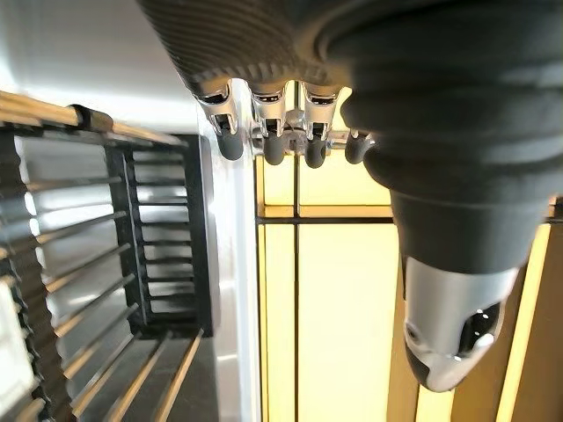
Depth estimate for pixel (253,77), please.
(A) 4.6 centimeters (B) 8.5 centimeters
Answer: B
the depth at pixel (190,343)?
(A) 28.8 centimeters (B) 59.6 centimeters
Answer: A
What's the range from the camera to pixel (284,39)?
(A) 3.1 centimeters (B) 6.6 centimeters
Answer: B
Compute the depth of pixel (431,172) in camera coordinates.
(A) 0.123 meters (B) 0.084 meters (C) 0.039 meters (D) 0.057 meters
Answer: D
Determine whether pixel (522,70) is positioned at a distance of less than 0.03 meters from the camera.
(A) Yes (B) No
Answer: B
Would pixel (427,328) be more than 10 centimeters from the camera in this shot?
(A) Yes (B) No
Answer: B
